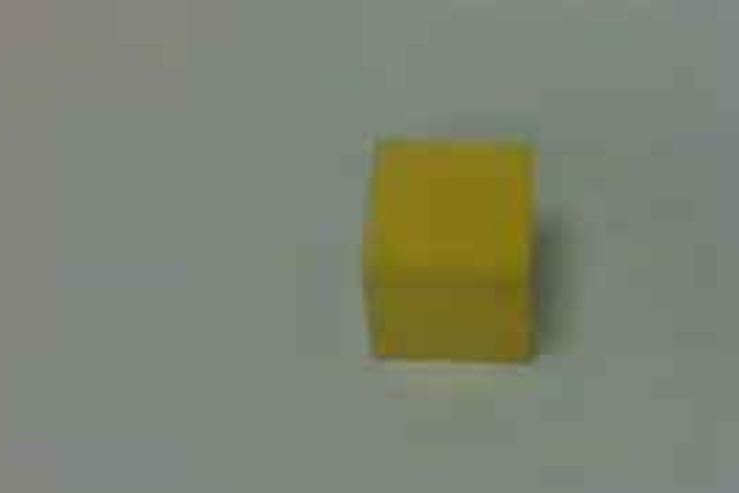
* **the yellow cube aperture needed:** 3.9 cm
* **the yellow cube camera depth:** 38.9 cm
